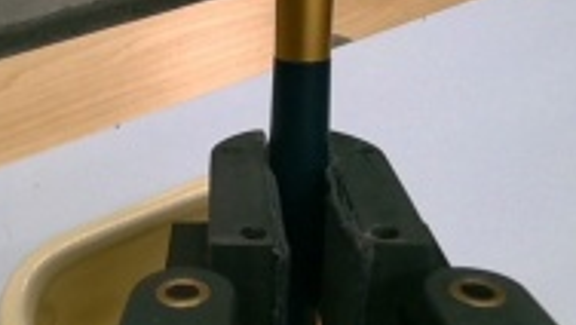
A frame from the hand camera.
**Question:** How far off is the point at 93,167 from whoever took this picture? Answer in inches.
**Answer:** 11.1 inches

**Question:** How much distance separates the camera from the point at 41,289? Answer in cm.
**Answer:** 12.1 centimetres

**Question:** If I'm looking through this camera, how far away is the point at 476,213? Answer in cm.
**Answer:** 29.8 centimetres

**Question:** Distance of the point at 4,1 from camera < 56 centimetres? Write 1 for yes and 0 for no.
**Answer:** 0

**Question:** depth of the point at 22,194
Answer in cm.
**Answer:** 26.6 centimetres

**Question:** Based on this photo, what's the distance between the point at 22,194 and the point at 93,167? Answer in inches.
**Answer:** 1.2 inches

